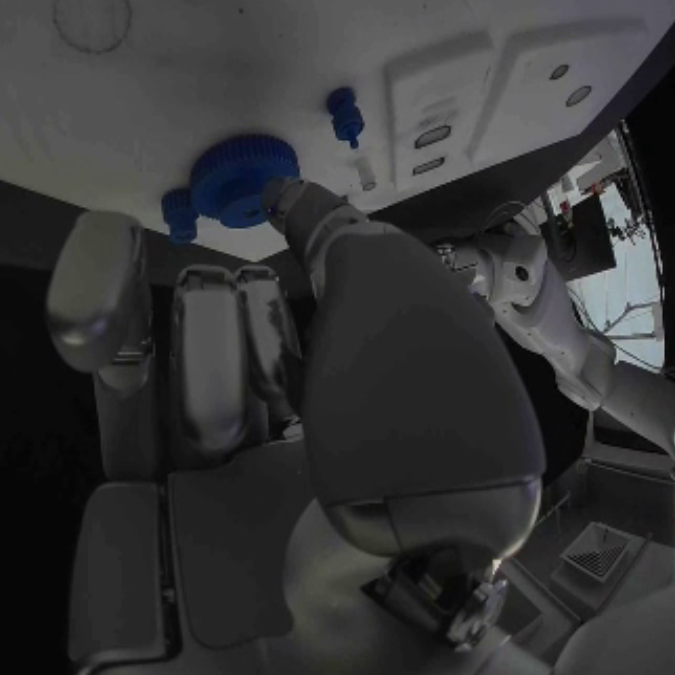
Can you measure pixel (447,137) to the small blue peg at (342,112)? [mm] Number only.
85

which one closer to camera, pixel (527,86) or pixel (470,139)?
pixel (527,86)

Estimate the distance from the camera to pixel (223,179). [mm] Number only.
115

